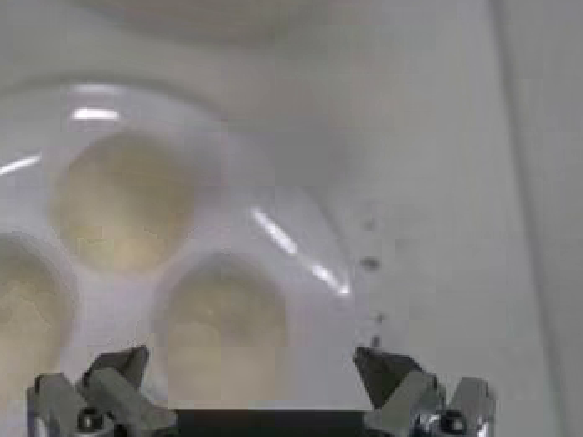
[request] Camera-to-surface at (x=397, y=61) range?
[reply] 16.3 inches
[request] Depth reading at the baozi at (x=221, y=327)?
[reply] 13.0 inches
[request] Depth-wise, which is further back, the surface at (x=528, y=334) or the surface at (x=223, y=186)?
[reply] the surface at (x=528, y=334)
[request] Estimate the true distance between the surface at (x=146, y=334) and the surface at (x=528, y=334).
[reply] 10.8 inches
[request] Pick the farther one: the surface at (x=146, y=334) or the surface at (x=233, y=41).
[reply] the surface at (x=233, y=41)
